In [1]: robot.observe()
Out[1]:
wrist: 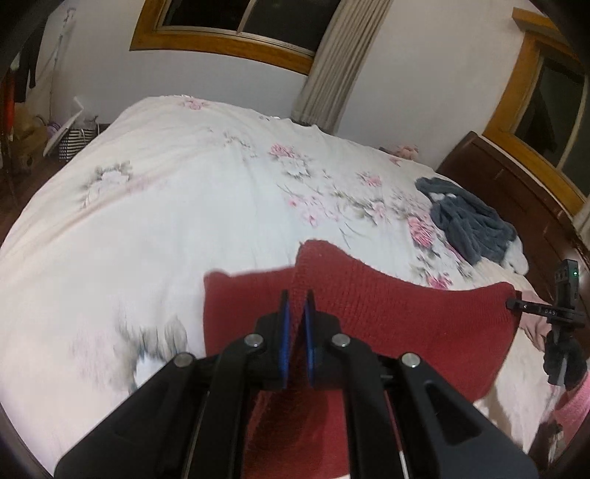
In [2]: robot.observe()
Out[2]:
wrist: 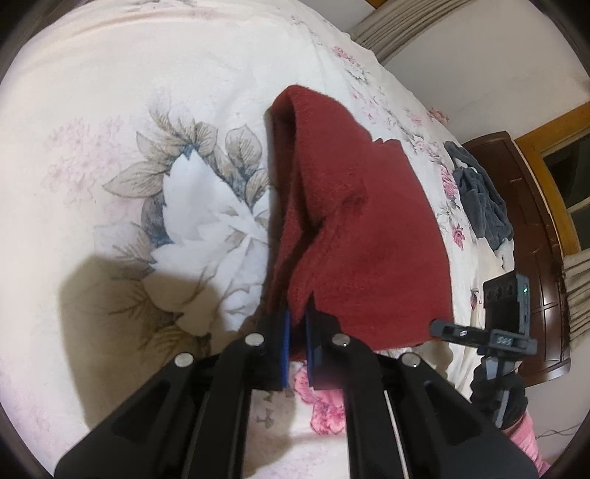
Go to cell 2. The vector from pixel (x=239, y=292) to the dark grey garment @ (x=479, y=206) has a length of 976mm.
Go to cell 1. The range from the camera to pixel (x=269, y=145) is 805mm.
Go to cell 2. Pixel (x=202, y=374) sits 65mm from the camera.
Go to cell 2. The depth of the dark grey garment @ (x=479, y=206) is 688mm.
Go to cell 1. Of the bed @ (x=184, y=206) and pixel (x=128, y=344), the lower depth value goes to pixel (x=128, y=344).
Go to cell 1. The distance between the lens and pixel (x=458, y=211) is 800mm.
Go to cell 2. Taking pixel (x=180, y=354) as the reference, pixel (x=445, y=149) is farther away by 878mm.
